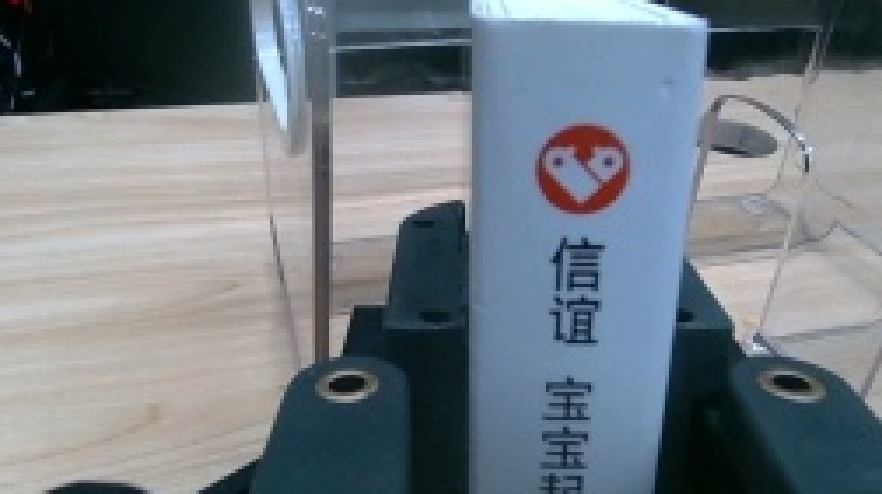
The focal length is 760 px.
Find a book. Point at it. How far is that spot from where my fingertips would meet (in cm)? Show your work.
Where the fingertips would meet: pixel (513, 275), depth ≈ 11.4 cm
Book: pixel (589, 57), depth ≈ 5.9 cm
Ahead = object depth - fingertip depth = 5.9 - 11.4 = -5.5 cm
Right of the fingertips ≈ 0.1 cm
Down from the fingertips ≈ -2.0 cm
Straight-line distance = √(ahead² + right² + down²) = √((-5.5)² + 0.1² + (-2.0)²) = 5.9 cm
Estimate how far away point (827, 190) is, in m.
0.230
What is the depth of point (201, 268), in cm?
29.6
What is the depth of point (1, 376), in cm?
24.0
